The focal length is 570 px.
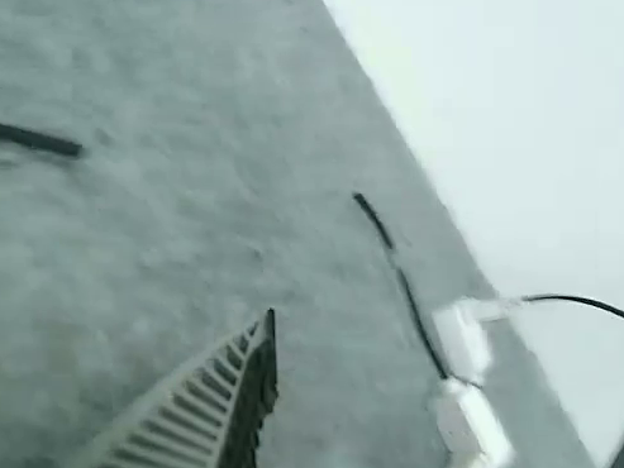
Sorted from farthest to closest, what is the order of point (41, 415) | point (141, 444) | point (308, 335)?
point (308, 335)
point (41, 415)
point (141, 444)

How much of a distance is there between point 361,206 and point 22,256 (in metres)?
0.17

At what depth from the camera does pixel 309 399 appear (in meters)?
0.22

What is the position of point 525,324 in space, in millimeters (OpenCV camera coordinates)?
(171, 72, 450)

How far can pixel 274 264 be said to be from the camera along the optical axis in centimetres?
22.5

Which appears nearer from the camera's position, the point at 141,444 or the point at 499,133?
the point at 141,444

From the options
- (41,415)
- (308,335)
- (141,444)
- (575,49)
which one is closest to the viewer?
(141,444)

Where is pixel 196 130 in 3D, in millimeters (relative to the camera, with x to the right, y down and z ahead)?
(-43, -39, 215)

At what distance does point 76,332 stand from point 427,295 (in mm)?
195

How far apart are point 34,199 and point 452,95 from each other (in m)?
0.34

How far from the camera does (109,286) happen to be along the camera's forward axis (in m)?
0.17

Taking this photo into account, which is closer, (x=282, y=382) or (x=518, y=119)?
(x=282, y=382)

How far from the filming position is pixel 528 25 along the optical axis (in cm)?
39.2

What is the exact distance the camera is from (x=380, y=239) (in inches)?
11.36

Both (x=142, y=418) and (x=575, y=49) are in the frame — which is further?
(x=575, y=49)

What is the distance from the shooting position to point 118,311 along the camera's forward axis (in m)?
0.17

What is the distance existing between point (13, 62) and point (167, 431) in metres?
0.13

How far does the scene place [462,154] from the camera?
17.28 inches

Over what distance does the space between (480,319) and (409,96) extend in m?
0.19

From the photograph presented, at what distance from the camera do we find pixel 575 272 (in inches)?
17.55

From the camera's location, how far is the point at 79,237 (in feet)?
0.55

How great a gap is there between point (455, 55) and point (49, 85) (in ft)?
1.04

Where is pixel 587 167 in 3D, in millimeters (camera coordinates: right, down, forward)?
(204, -49, 416)
